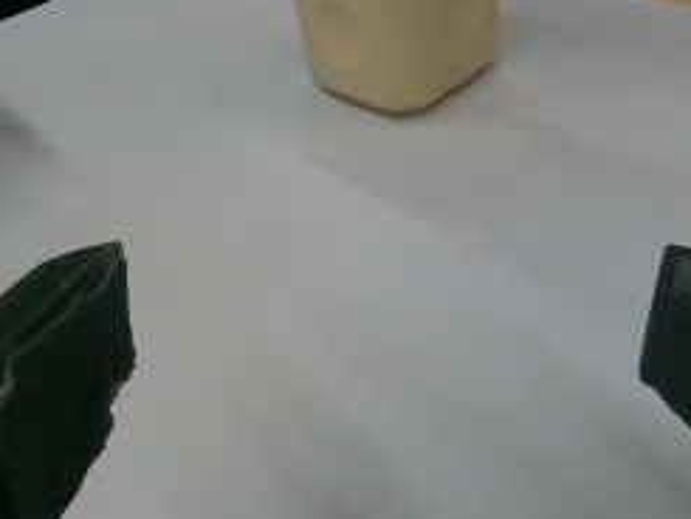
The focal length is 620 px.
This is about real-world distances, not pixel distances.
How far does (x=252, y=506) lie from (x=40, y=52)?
40.2 cm

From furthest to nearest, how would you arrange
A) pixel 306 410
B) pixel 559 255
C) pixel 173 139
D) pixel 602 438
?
pixel 173 139 → pixel 559 255 → pixel 306 410 → pixel 602 438

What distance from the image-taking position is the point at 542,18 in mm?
361

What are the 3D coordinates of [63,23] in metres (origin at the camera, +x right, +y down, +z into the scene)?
(-0.226, -0.189, 0.476)

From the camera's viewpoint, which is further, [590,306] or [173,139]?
[173,139]

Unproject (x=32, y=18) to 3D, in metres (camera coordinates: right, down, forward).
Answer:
(-0.264, -0.203, 0.499)

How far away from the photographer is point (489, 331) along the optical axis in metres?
0.21

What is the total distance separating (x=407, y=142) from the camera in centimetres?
29.1

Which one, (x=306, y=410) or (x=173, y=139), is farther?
(x=173, y=139)

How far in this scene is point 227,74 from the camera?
1.211ft

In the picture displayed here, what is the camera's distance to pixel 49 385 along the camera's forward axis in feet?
0.23

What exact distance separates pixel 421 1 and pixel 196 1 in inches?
10.67

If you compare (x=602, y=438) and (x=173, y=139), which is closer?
(x=602, y=438)

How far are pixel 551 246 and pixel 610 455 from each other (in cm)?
8.3

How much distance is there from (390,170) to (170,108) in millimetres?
150

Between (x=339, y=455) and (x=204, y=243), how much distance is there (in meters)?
0.12

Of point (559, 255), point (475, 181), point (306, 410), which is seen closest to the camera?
point (306, 410)

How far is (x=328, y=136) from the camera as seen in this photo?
0.997 ft

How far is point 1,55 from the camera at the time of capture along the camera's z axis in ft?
1.48

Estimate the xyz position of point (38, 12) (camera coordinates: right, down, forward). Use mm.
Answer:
(-263, -212, 508)

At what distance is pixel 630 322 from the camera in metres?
0.20

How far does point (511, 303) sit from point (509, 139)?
98 mm

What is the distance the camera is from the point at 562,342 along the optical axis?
0.653 ft
